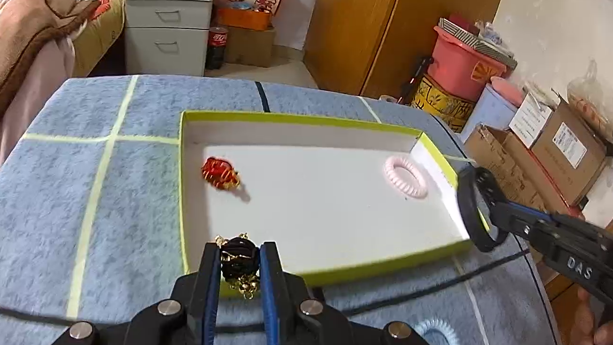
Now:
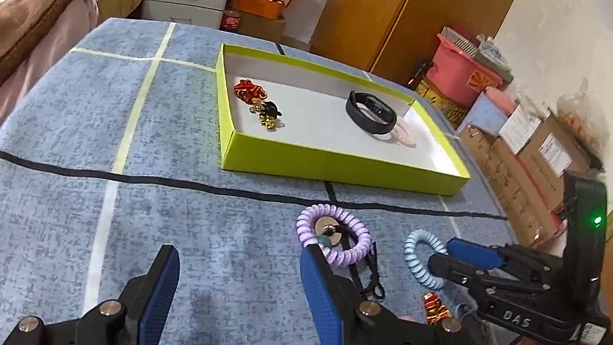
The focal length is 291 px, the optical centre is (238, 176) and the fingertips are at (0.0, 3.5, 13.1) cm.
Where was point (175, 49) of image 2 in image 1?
[136, 117]
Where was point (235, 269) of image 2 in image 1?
out of view
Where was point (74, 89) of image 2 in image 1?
[24, 197]
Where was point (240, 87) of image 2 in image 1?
[207, 169]
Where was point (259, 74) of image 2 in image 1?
[234, 138]
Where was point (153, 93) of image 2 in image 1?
[106, 195]
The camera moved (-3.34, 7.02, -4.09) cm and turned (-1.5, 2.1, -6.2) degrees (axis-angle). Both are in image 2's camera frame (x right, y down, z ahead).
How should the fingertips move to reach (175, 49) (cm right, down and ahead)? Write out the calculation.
Same point in image 1: (136, 117)
Lens distortion: too large to triangulate
Depth ≈ 31.1 cm
Right of the camera ≈ -7.3 cm
Down from the camera ≈ -14.7 cm
Offset = (right, down, depth) - fingertips = (-7.3, -14.7, 31.1) - (0.0, 3.5, 13.1) = (-7.3, -18.2, 18.0) cm
Between the fingers? no
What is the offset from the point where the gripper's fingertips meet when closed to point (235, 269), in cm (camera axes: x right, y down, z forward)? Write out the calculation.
Same point in image 1: out of view, so can't triangulate
Depth ≈ 15.5 cm
Right of the camera ≈ -0.2 cm
Down from the camera ≈ 5.1 cm
Offset = (right, down, depth) - fingertips = (-0.2, 5.1, 15.5) - (0.0, 3.5, 13.1) = (-0.2, 1.6, 2.4) cm
Between the fingers? no
